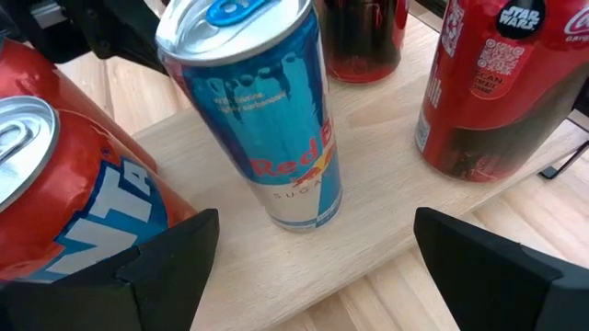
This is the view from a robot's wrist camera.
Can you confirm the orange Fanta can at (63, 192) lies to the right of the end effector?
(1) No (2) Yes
1
